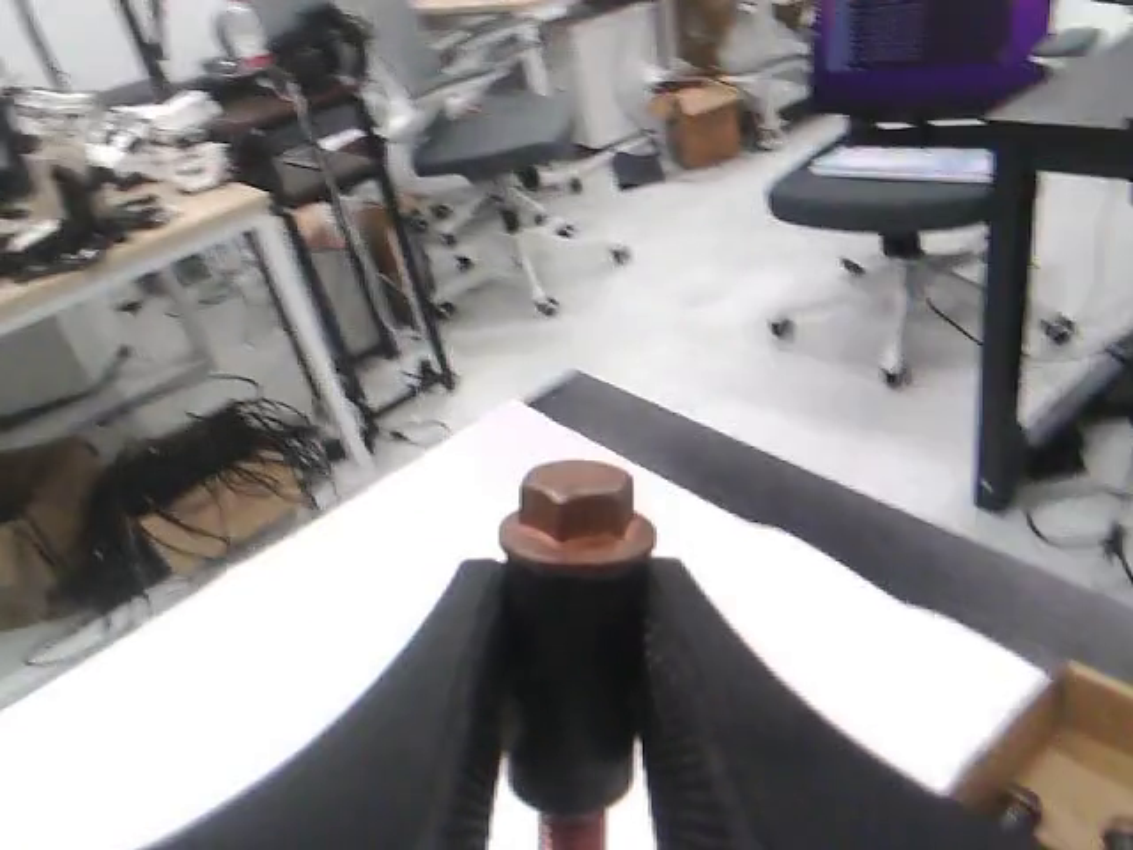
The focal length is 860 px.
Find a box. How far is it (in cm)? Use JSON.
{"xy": [701, 114], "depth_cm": 327.2}
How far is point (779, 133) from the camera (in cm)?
341.8
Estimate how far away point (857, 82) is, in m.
2.00
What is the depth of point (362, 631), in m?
0.62
